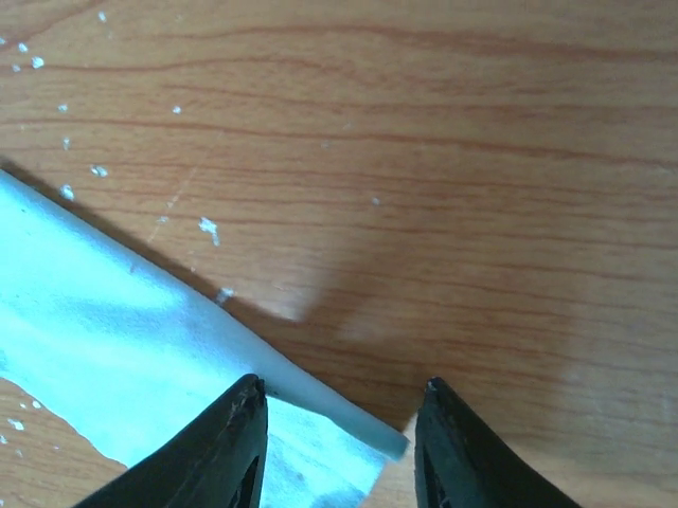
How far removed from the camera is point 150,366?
0.11 metres

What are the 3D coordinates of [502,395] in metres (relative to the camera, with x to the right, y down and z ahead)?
(0.036, 0.032, 0.091)

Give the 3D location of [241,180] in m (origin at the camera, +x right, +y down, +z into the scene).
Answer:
(-0.023, -0.017, 0.097)

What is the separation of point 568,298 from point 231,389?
7.0 cm

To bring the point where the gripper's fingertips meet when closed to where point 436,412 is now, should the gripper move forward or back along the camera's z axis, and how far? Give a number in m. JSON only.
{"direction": "back", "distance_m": 0.019}

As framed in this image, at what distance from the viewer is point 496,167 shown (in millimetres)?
81

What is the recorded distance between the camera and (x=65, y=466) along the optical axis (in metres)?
0.14

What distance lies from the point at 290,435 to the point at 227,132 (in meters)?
0.08

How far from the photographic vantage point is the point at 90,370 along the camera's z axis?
0.12 m

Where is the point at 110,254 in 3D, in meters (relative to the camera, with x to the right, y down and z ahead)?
(-0.060, 0.001, 0.109)

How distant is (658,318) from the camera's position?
0.257 ft

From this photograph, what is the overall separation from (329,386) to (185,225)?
54mm

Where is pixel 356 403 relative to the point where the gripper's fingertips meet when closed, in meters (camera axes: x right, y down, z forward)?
(0.003, 0.005, 0.007)

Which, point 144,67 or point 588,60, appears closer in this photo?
point 588,60

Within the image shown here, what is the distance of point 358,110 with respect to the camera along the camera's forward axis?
86 mm

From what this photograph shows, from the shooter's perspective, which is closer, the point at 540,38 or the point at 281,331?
the point at 540,38

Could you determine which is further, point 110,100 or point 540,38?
point 110,100

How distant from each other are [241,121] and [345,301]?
4.8 cm

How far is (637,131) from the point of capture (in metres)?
0.07

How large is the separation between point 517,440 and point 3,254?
5.83 inches

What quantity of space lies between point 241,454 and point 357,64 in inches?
3.06

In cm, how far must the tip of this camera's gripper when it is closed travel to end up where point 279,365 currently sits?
1.8

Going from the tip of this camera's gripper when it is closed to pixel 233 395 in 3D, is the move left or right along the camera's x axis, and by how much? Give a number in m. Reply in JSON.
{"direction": "left", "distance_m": 0.022}

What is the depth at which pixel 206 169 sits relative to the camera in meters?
0.10

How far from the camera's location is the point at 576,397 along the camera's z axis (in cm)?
8.6
